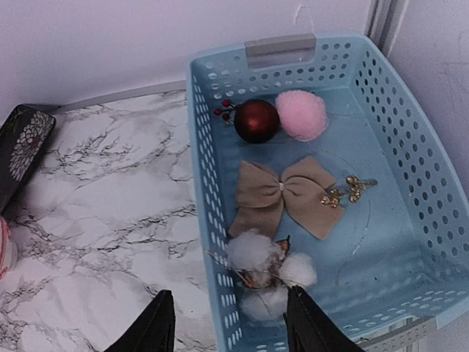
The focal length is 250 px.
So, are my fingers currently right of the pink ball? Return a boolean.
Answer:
False
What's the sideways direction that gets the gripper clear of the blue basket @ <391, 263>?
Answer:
Left.
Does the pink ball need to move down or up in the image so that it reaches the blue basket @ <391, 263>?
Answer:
Down.
